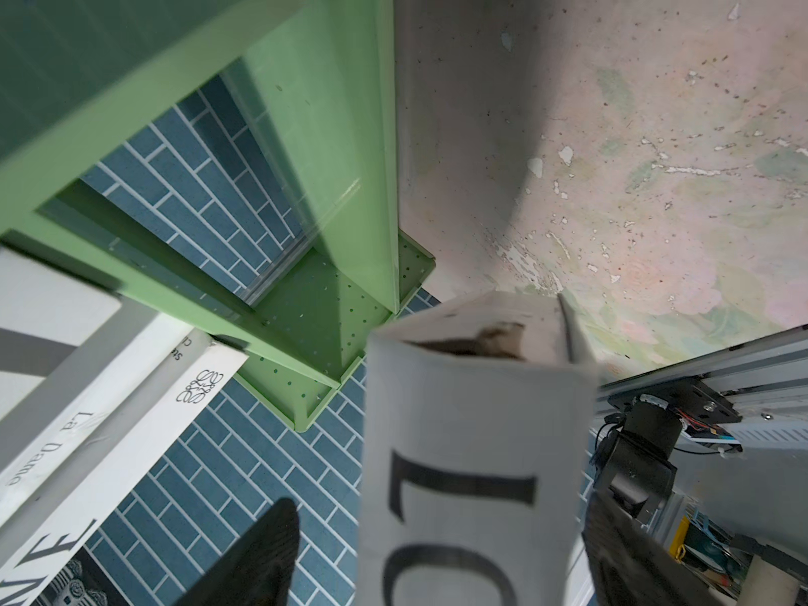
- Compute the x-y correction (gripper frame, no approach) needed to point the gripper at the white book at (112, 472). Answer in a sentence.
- In the tool frame, pointing the fingers straight at the white book at (112, 472) calls for a shift of 17 cm left and 6 cm down.
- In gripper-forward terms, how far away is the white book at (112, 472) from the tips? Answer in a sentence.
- The approach-axis offset between the TCP and the white book at (112, 472) is 7 cm.
